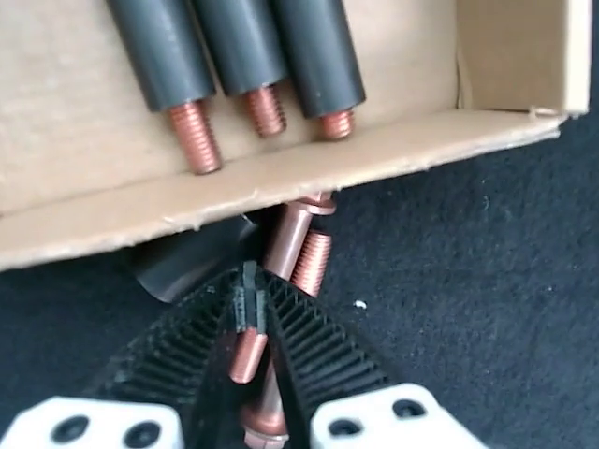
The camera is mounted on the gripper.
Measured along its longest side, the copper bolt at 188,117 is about two centimetres.
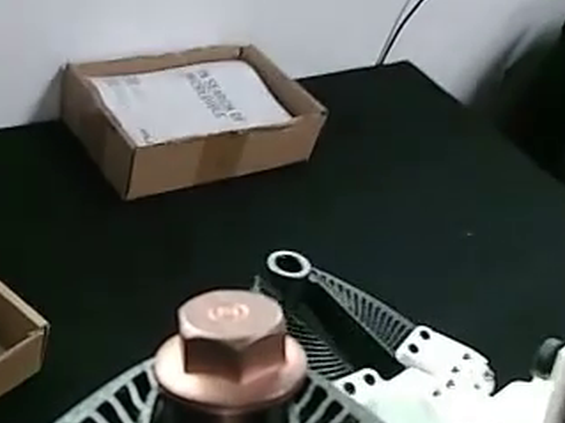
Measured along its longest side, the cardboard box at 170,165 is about twenty centimetres.
